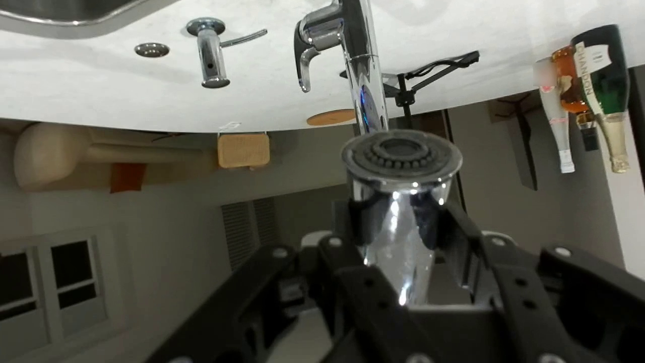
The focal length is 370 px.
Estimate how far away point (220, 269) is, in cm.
642.9
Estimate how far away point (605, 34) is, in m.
0.82
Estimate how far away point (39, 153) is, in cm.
345.7
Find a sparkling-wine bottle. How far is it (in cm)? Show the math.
Location: (601, 66)
Opposite edges: (594, 28), (620, 172)
Apparent span = √((620 − 594)² + (172 − 28)²) = 146 px
Actual span ≈ 32.9 cm
Distance = focal length × actual span ÷ apparent span = 370 × 32.9 ÷ 146 = 83.4 cm
